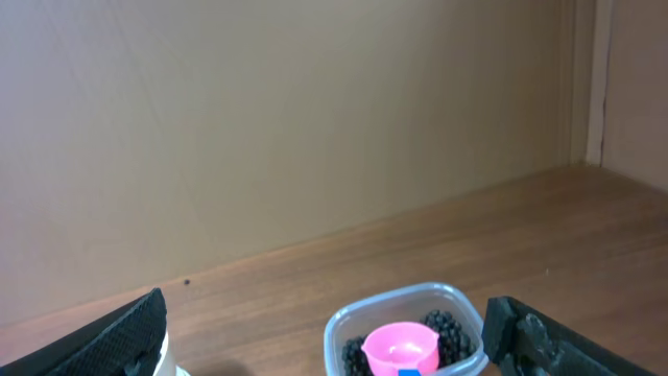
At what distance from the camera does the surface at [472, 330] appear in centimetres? 33.9
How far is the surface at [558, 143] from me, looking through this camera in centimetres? 67.1
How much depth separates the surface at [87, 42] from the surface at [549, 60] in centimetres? 8.3
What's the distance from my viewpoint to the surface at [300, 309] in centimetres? 51.7
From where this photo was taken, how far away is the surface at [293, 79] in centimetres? 57.3
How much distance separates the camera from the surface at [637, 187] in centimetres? 56.9
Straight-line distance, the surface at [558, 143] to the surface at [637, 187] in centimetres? 14.9
